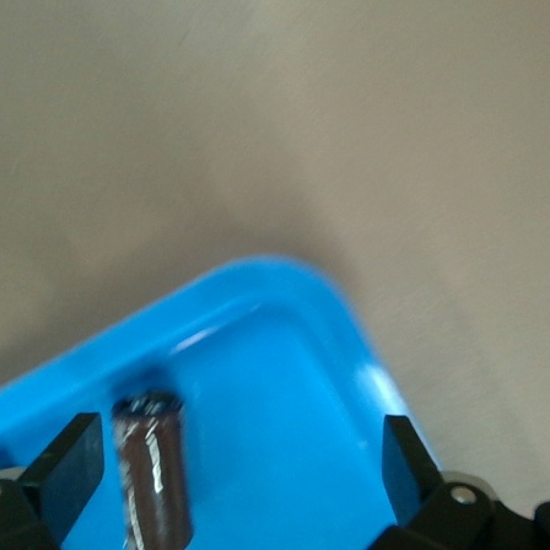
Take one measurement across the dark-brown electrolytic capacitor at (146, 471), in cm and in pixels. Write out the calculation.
True size ~ 2.5 cm
Edges: (121, 474), (183, 469)
Size in pixels = sqrt((183 - 121)**2 + (474 - 469)**2) = 62 px
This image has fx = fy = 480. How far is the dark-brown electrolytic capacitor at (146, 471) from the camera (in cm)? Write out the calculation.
Distance from the camera = focal length * true size / size in pixels = 480 * 2.5 / 62 = 19.4 cm
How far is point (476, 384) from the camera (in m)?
0.210
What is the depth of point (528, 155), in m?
0.197
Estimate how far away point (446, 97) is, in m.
0.195
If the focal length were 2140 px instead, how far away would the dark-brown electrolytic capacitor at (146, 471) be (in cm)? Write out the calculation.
Distance from the camera = focal length * true size / size in pixels = 2140 * 2.5 / 62 = 86.3 cm
